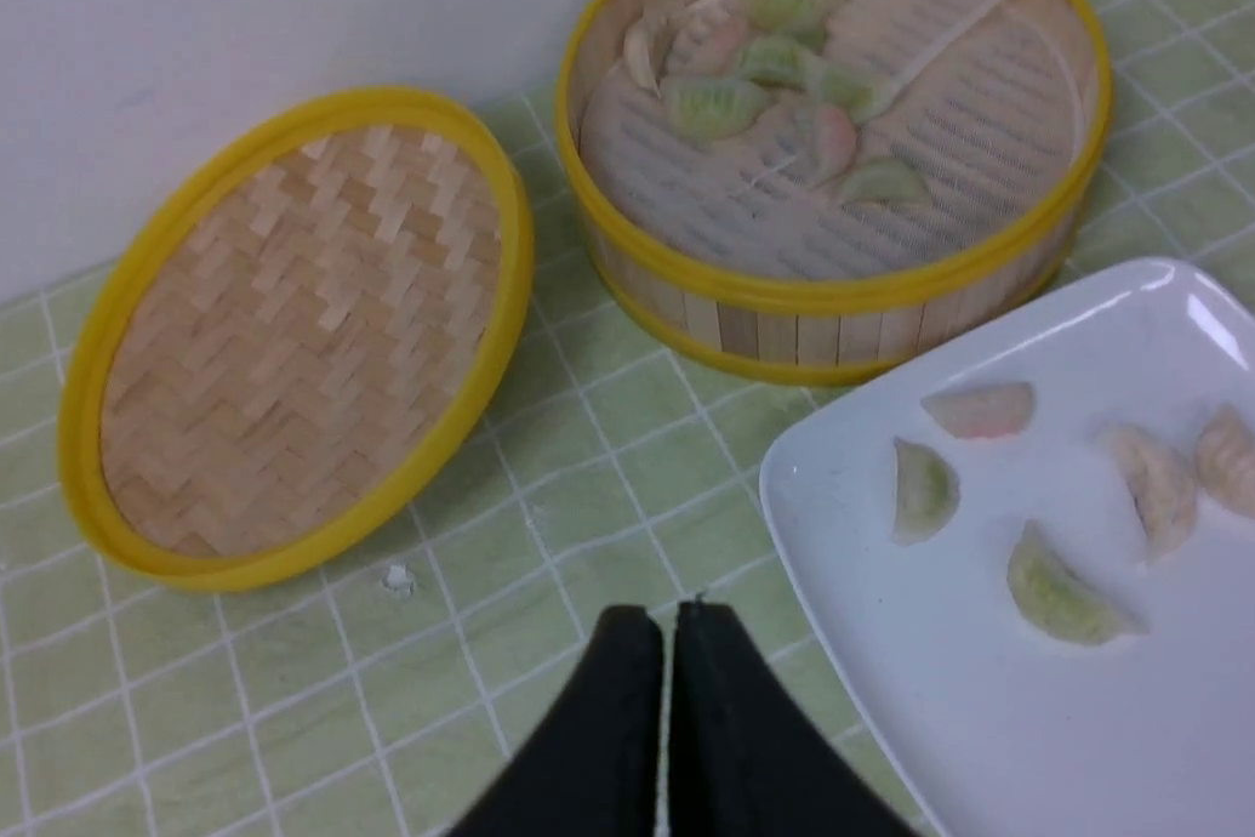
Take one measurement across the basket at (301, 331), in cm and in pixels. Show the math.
Actual size ≈ 26.1 cm
Opposite edges: (109, 556), (484, 127)
Size in the image = √((484 - 109)² + (556 - 127)²) = 570 px
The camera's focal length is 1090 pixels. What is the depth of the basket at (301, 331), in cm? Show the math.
Distance from the camera = focal length × actual size / size in the image = 1090 × 26.1 / 570 = 49.9 cm
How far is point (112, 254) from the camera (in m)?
0.621
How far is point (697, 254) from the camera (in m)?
0.524
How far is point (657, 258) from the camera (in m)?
0.484
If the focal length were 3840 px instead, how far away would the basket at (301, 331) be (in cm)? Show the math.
Distance from the camera = focal length × actual size / size in the image = 3840 × 26.1 / 570 = 175.8 cm
